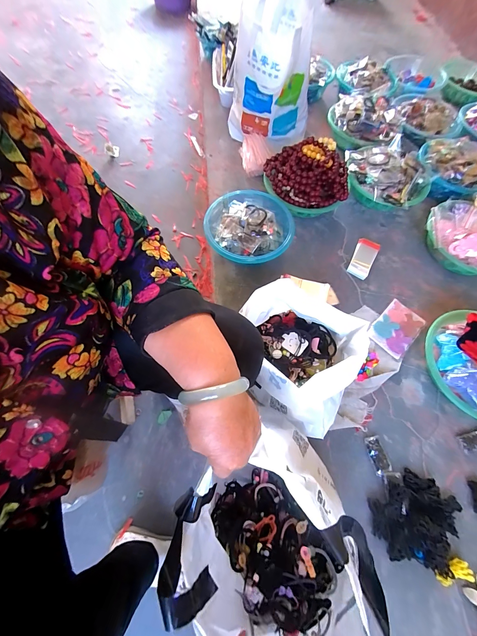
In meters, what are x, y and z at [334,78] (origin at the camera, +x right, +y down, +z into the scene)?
(0.354, -0.882, 0.980)

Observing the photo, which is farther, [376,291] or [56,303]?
[376,291]

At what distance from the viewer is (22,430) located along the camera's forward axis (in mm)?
218

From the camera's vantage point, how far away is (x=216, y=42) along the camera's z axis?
3.537 feet

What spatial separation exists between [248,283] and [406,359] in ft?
1.373

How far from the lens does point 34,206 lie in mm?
185

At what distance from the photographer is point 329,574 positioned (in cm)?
38.1

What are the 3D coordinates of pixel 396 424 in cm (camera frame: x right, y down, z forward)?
(33.9, 22.9, 57.0)

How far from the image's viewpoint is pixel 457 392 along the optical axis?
0.535m

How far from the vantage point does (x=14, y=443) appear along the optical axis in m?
0.216

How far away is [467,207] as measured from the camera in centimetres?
71.0

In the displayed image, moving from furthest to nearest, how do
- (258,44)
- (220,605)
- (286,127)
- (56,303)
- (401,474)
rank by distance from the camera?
(286,127) > (258,44) > (401,474) > (220,605) > (56,303)

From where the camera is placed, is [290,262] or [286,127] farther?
[286,127]

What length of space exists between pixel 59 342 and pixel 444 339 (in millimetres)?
690

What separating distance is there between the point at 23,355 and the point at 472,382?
27.51 inches

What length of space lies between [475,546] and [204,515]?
1.699 feet

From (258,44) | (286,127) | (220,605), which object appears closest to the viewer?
(220,605)

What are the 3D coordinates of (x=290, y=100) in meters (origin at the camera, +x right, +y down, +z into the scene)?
(0.150, -0.630, 0.770)

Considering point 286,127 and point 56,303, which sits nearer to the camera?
point 56,303

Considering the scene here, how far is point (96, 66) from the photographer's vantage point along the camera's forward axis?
1522mm

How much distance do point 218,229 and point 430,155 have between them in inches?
26.98

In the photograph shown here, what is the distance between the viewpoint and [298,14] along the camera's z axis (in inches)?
28.10

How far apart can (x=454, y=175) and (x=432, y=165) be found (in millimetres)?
69
